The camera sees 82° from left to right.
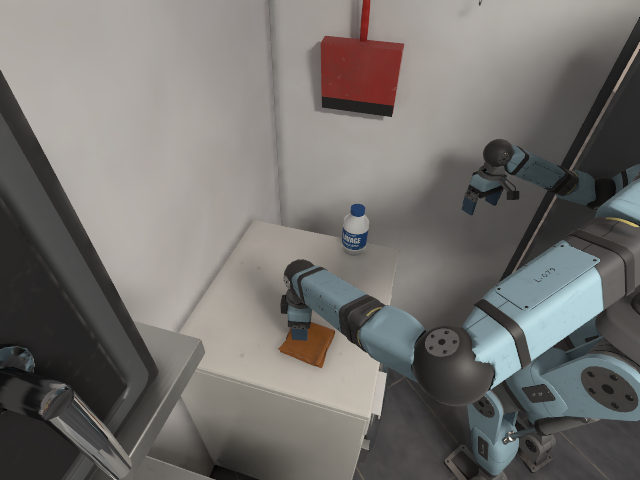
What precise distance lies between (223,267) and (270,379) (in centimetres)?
42.8

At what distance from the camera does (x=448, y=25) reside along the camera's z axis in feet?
3.474

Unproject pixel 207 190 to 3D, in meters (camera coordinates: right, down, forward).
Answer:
(-0.313, -0.138, 1.015)

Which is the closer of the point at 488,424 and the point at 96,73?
the point at 96,73

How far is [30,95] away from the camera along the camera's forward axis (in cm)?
50.1

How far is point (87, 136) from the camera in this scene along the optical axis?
603 mm

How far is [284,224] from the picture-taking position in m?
1.744

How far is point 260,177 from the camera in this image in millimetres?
1376

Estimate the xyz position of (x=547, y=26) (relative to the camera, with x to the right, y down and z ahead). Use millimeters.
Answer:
(623, -584, 999)

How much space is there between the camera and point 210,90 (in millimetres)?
930

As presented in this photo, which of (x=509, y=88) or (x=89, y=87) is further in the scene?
(x=509, y=88)

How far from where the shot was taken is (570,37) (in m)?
1.001

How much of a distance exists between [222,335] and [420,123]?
3.091 feet

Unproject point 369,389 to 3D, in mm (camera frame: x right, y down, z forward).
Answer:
(122, 369, 901)

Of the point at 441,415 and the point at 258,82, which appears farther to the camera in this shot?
the point at 441,415

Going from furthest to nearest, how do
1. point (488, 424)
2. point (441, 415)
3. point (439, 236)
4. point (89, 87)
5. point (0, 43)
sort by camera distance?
point (441, 415) > point (439, 236) > point (488, 424) > point (89, 87) > point (0, 43)

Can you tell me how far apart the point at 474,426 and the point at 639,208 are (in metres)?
1.051

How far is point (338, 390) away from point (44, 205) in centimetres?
81.9

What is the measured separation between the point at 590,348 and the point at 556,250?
1.975 feet

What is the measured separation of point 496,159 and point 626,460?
1.551 meters

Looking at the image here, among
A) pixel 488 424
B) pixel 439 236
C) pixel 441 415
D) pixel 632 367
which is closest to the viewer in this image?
pixel 632 367

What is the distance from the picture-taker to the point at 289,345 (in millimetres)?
976

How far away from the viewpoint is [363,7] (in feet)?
3.378
